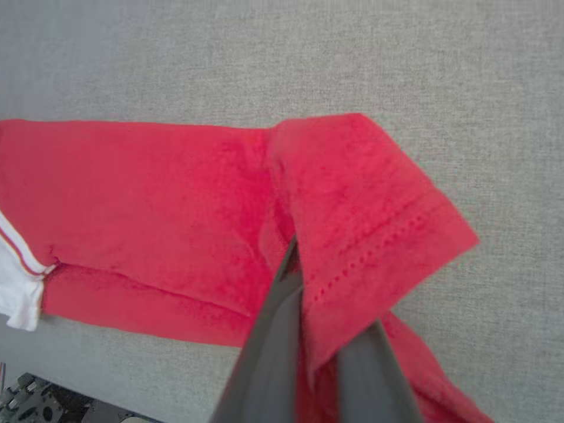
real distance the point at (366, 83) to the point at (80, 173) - 20.4 centimeters.
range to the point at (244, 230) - 17.3 centimeters.
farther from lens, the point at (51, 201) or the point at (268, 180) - The point at (51, 201).
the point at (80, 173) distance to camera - 21.4 centimeters.
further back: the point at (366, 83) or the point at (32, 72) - The point at (32, 72).
